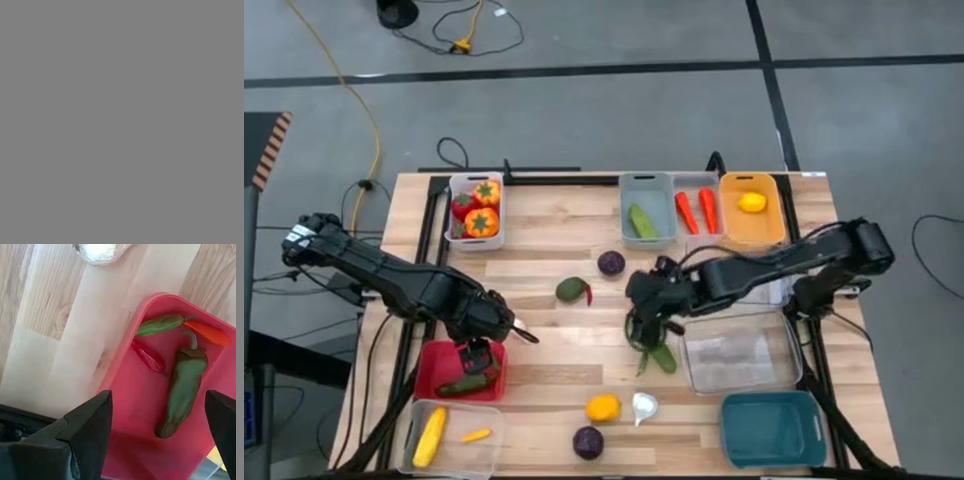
> How much do the fingers need to go left or right to get in line with the green pepper located at x=182, y=385? In inches, please. Leave out the unit. Count right as positive.
1.3
> Tell me the distance from the viewpoint to the green pepper located at x=182, y=385. In inches, please. Leave out the unit.
8.5
